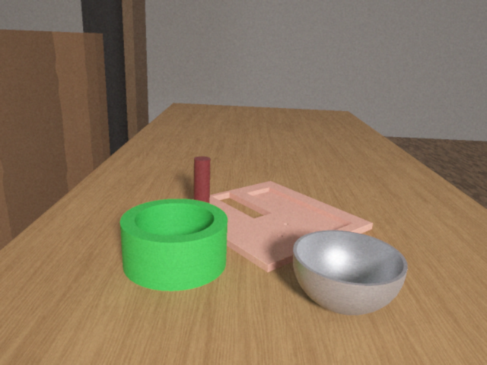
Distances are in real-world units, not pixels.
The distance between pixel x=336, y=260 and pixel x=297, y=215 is 146mm.
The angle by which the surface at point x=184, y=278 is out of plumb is 0 deg.
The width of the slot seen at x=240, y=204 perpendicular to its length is 30mm.
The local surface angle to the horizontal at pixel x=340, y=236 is 87 deg.
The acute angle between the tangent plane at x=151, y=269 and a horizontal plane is 90 deg.
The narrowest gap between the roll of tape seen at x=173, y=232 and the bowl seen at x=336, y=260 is 68mm.
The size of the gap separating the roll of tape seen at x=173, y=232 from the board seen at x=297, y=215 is 12mm.
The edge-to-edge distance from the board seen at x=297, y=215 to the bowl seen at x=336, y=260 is 35mm.
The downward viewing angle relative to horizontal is 19 deg.
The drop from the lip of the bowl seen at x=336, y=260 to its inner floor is 43mm.
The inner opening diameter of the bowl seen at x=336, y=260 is 88mm.
